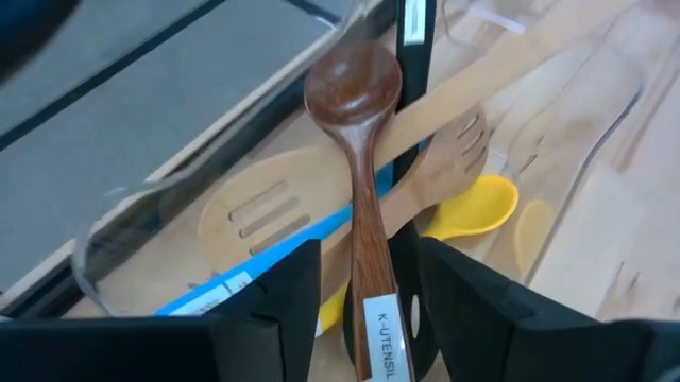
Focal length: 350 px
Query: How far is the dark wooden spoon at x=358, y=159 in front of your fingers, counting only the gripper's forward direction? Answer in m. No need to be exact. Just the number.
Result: 0.07
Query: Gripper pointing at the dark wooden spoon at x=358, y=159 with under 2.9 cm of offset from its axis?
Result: Yes
